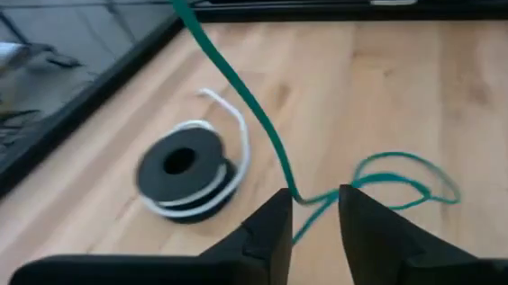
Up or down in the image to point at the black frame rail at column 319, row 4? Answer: Up
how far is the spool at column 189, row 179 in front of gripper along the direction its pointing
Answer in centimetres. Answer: 8.3 cm
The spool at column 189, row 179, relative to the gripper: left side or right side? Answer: Left
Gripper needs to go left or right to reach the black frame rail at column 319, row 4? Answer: Right
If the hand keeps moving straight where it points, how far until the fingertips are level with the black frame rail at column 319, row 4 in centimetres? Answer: 33.9 cm
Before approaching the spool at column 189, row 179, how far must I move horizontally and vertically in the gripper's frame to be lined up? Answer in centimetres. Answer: 7.9 cm left and 3.1 cm down
